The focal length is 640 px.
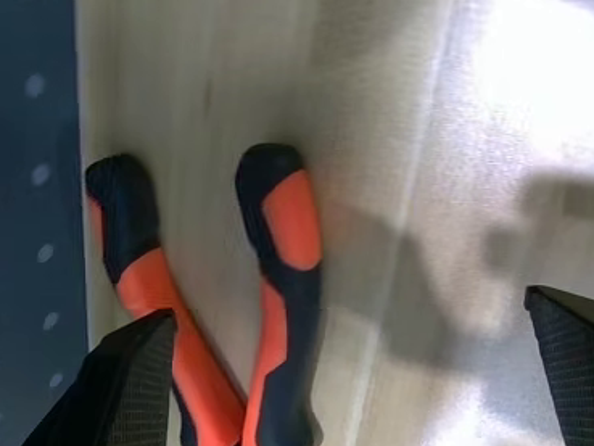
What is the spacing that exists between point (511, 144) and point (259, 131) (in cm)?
7.0

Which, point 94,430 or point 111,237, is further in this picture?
point 111,237

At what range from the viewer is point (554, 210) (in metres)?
0.15

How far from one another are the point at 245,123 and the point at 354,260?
0.05 meters

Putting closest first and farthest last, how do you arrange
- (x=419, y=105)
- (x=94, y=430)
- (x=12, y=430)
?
(x=94, y=430)
(x=419, y=105)
(x=12, y=430)

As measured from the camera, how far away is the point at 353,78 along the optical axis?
0.17 meters

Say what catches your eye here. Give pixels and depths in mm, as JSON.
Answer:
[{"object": "pliers", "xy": [287, 242], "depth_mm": 175}]

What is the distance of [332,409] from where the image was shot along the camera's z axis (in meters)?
0.20

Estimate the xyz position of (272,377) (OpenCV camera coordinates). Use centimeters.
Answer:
(-0.7, 4.8, 19.2)

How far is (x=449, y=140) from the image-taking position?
157 mm

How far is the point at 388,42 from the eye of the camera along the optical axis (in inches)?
6.21

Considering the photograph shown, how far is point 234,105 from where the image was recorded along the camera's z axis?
0.605ft

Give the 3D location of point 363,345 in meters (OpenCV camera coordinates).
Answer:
(0.020, 0.037, 0.187)

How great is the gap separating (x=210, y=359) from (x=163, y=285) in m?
0.03

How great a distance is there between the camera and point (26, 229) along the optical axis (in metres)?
0.21

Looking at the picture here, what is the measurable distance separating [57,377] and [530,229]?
0.18 metres

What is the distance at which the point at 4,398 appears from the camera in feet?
0.70

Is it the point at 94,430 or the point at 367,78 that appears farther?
the point at 367,78
